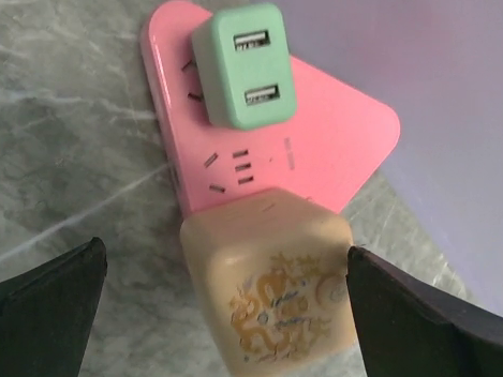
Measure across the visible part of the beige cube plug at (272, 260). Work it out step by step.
Actual span ≈ 7.2 cm
Opposite edges: (251, 195), (307, 363)
Apparent span = √((307 - 251)² + (363 - 195)²) = 177 px
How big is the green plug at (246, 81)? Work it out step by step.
Actual span ≈ 3.9 cm
Opposite edges: (233, 9), (256, 128)
Apparent span = √((256 - 233)² + (128 - 9)²) = 121 px
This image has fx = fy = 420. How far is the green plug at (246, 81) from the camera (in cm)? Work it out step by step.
Distance from the camera = focal length · actual span / apparent span = 420 · 3.9 / 121 = 13.5 cm
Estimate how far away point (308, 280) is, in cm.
14.9
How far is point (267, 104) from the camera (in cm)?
14.3
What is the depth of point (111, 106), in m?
0.20
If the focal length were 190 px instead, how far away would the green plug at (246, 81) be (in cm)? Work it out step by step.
Distance from the camera = focal length · actual span / apparent span = 190 · 3.9 / 121 = 6.1 cm
